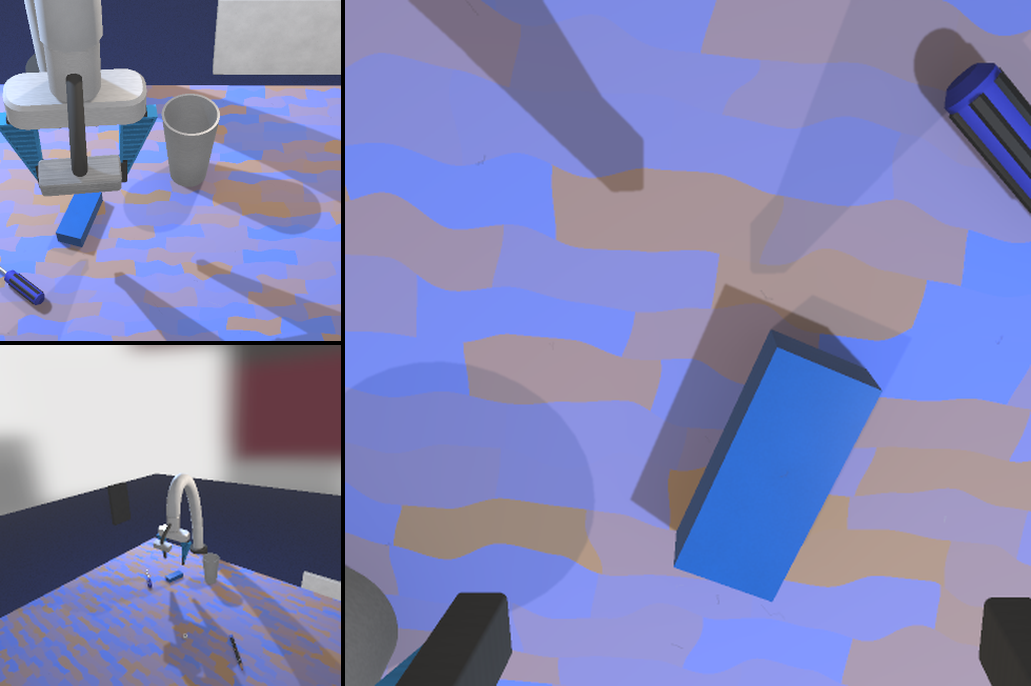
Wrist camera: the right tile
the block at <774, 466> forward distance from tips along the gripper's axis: 7.5cm.
